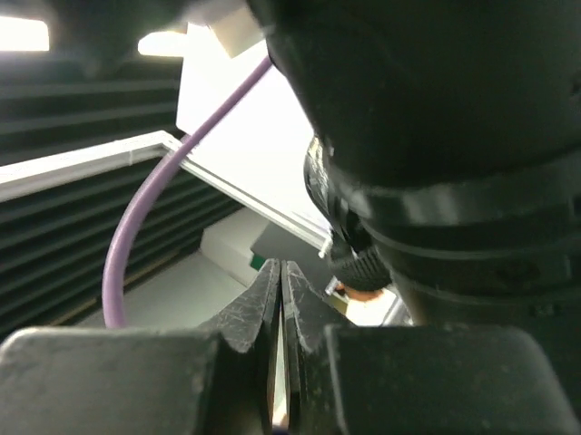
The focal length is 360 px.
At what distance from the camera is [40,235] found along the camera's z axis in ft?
6.252

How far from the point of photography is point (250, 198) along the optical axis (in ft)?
2.028

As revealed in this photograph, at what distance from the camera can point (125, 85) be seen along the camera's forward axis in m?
1.919

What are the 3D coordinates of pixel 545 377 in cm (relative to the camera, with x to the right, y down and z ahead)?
(2.3, 1.4, 3.1)

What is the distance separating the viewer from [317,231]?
58.3cm

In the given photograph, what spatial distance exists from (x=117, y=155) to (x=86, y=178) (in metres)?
1.701

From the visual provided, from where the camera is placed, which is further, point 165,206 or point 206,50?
point 165,206

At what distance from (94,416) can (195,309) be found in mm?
2845

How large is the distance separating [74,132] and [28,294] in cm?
93.9

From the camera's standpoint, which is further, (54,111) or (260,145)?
(54,111)

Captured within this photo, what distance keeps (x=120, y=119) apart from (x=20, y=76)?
1.877 feet

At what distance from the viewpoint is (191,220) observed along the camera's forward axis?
3.067 metres

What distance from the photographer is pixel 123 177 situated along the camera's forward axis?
2255mm

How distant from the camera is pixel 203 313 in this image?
2.684 metres

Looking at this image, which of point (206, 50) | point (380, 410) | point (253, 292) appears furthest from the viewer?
point (206, 50)

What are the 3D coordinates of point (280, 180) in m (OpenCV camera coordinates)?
(-0.014, -0.059, 0.599)

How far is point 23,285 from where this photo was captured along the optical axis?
196.2cm

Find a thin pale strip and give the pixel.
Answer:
(279, 380)
